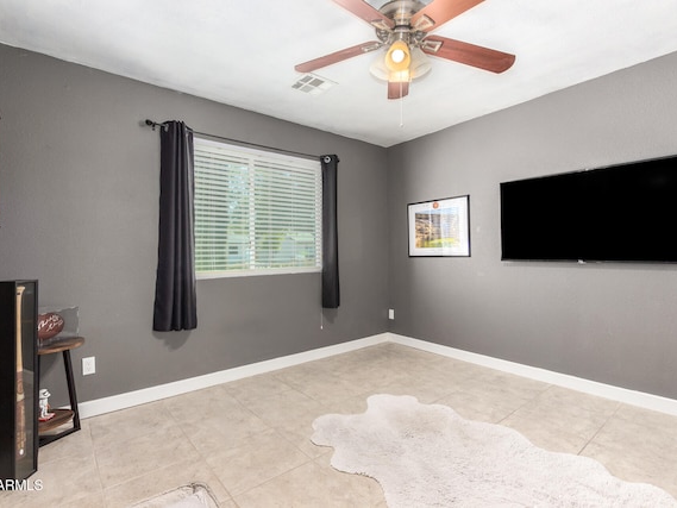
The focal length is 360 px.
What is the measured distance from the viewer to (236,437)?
2333 mm

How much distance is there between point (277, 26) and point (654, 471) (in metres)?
3.39

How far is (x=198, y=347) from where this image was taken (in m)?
3.21

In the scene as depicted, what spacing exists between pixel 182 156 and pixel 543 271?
339 cm

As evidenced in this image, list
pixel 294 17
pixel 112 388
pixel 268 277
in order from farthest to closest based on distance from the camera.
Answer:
pixel 268 277 → pixel 112 388 → pixel 294 17

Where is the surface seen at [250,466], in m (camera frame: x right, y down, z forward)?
(-0.50, 1.21, 2.01)

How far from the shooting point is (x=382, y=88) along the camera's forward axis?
3138mm

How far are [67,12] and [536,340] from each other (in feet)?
14.2

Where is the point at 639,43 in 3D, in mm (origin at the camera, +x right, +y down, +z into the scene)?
(2093, -1464, 2465)

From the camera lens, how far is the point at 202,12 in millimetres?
2130

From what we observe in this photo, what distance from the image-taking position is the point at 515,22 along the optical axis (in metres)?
2.21

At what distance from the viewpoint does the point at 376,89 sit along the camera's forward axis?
3.15 m

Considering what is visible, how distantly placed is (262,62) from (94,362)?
261cm

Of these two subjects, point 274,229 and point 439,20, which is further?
point 274,229

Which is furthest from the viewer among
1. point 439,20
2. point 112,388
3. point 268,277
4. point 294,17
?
point 268,277

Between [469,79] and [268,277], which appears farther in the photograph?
[268,277]

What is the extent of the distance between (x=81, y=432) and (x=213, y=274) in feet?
4.88

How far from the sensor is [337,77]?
2.92 metres

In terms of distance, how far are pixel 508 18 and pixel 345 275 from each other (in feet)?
9.61

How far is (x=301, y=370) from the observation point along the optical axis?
3.66 m

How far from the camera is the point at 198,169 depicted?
3252 mm

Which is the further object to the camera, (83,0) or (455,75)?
(455,75)

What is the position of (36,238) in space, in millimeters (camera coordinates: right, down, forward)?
(-2127, -109, 2504)
